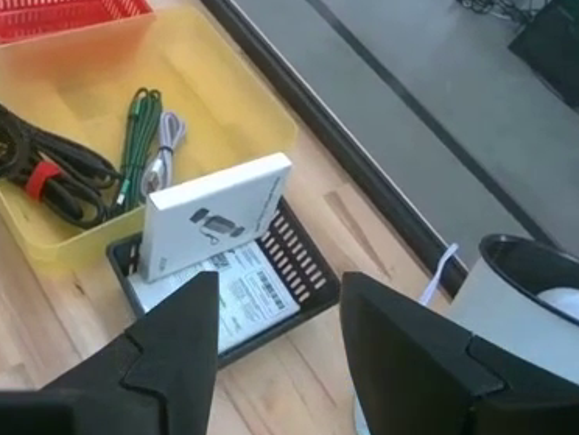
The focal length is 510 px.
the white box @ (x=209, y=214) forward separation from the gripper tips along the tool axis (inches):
9.6
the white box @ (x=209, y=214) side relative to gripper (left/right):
left
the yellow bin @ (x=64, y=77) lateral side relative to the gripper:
left
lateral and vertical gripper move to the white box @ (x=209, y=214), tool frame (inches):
left 1.2; down 3.2
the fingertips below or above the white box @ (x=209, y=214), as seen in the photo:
below
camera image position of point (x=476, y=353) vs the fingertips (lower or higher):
lower
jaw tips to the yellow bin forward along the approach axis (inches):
15.7
